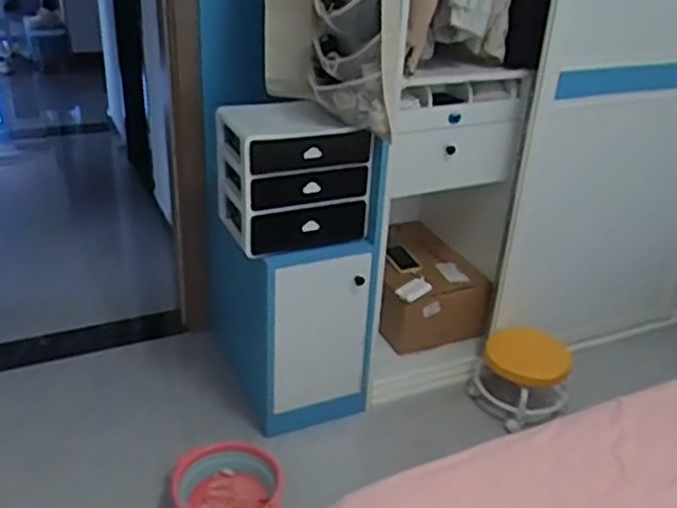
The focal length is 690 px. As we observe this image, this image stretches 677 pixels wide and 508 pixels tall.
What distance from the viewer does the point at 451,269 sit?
2.212 metres

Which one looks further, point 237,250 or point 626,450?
point 237,250

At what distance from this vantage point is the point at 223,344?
2.238 metres

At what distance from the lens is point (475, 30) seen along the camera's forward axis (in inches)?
70.51

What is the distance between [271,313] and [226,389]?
0.361 meters

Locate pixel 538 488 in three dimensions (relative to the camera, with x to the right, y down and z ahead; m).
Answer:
(0.315, 0.367, 1.089)

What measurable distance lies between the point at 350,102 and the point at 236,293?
657 millimetres

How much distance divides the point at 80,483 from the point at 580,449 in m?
1.296

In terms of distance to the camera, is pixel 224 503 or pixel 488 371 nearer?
pixel 224 503

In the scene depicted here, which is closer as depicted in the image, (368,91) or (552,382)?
(368,91)

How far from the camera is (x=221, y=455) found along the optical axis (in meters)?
1.814

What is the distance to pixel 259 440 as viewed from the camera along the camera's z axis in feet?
6.644

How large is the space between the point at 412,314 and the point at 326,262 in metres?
0.450

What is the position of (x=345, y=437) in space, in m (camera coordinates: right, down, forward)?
(0.022, 0.544, 2.060)

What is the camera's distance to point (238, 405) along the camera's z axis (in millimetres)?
2051

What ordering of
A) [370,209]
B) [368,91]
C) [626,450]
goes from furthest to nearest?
[370,209]
[368,91]
[626,450]

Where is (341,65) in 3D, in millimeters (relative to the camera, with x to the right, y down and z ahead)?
(7, -448, 1647)

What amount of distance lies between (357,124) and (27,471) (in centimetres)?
127.2

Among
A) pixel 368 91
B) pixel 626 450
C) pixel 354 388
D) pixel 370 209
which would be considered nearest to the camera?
pixel 626 450

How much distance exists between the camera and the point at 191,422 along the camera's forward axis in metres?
2.025

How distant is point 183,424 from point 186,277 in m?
0.514

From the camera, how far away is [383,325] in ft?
7.288

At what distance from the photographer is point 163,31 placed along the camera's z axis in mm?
2036
